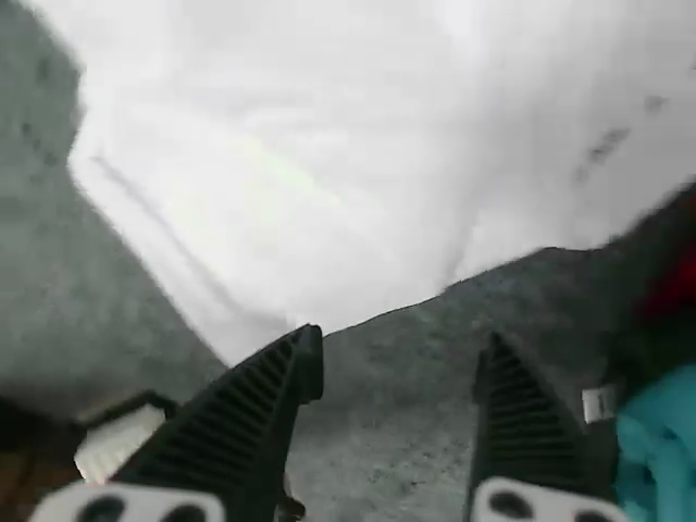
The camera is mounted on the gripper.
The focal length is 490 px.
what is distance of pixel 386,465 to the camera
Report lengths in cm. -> 26.9 cm
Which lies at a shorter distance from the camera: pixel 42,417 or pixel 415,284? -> pixel 415,284
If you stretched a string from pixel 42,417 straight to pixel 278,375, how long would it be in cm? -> 23.2 cm
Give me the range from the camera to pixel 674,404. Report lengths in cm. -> 13.2 cm
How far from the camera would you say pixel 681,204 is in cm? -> 17.9 cm
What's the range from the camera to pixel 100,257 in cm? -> 21.0 cm
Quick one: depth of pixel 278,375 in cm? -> 10.9 cm
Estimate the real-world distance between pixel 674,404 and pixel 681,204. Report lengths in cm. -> 8.2 cm
